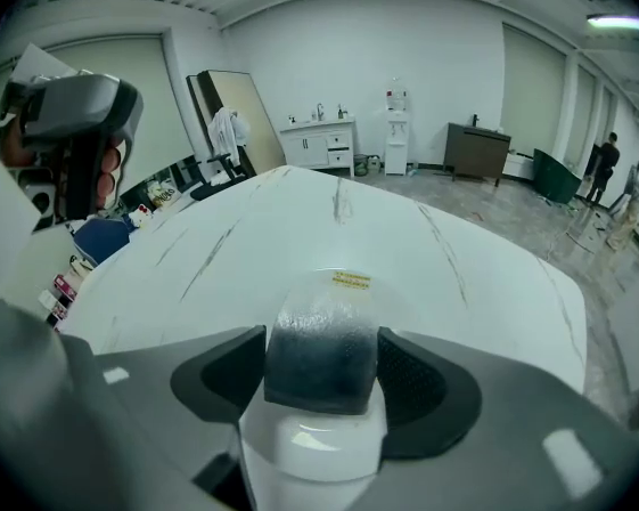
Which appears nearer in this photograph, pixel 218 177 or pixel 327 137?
pixel 218 177

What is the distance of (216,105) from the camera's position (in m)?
1.580

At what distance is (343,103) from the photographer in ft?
6.546

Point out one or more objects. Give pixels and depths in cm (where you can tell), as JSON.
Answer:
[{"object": "bench", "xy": [248, 232], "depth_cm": 26.3}, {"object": "single clear plate", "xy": [349, 289]}]

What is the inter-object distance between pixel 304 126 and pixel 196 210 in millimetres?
2369

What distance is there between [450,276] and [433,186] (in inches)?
94.51

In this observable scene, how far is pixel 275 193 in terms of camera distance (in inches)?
13.94

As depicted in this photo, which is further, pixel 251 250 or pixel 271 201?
pixel 271 201

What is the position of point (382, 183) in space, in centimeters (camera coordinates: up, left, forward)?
(96.9, -84.3, 211.6)

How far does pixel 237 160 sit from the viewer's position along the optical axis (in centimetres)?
162.2

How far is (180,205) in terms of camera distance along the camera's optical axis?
1.852 m

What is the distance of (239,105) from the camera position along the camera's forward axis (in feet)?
5.903

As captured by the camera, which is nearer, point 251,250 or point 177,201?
point 251,250

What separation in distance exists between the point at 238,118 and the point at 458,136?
275.1 centimetres

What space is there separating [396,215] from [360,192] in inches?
3.63

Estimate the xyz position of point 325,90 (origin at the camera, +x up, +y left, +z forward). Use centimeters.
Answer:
(241.1, -7.0, 190.7)

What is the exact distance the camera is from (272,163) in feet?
8.193

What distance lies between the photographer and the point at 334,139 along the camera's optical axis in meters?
2.135
